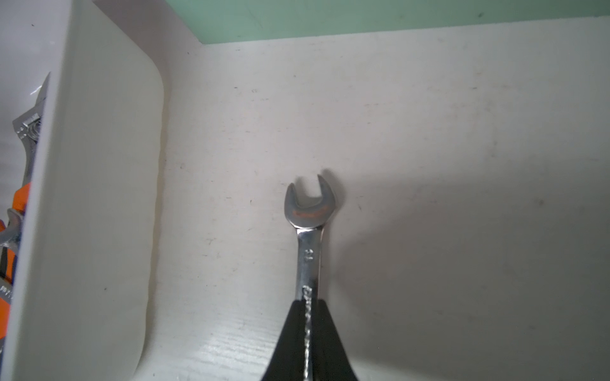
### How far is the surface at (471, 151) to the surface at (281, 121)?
Around 10.4 centimetres.

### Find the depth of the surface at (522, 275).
Maybe 9.8 centimetres.

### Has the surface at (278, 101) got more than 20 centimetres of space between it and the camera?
No

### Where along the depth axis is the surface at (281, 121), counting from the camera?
13.0 centimetres or so.

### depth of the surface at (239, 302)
That's 12.2 centimetres.

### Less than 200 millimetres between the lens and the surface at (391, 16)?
Yes

